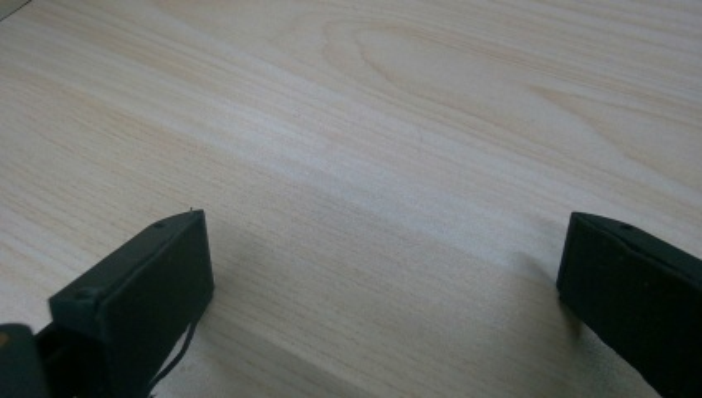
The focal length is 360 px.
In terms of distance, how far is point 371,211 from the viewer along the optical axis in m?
0.11

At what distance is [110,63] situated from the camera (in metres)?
0.14

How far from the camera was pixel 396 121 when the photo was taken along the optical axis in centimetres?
12.4

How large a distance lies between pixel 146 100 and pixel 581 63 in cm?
16.3

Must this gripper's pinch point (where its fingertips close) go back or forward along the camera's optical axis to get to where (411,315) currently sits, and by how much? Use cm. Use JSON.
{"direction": "back", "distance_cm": 1.8}

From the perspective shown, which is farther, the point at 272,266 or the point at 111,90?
the point at 111,90

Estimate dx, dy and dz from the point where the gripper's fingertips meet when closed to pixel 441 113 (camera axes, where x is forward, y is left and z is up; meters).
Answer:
(0.013, -0.023, 0.036)

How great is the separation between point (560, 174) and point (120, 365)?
12.2cm

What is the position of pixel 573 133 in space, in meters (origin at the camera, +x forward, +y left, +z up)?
(0.121, -0.075, 0.022)

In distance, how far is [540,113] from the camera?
0.409 feet

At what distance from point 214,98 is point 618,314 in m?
0.13

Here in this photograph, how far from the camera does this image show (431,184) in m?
0.11

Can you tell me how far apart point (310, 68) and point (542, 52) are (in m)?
0.09

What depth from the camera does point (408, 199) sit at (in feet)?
0.36

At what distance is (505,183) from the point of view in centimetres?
11.2

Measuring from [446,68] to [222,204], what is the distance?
9.4 centimetres

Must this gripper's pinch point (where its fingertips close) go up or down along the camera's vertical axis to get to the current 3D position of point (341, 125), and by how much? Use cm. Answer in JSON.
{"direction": "up", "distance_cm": 3.2}

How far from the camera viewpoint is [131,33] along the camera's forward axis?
147mm

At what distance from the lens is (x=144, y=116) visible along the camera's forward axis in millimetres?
127

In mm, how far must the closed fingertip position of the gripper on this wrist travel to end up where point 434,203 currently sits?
18

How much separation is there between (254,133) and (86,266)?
63mm

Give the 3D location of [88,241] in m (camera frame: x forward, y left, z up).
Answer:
(0.105, 0.077, -0.013)

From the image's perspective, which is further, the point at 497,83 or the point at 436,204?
the point at 497,83

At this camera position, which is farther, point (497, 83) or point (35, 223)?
point (497, 83)

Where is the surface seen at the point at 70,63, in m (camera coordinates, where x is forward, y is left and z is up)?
(0.139, 0.109, 0.053)
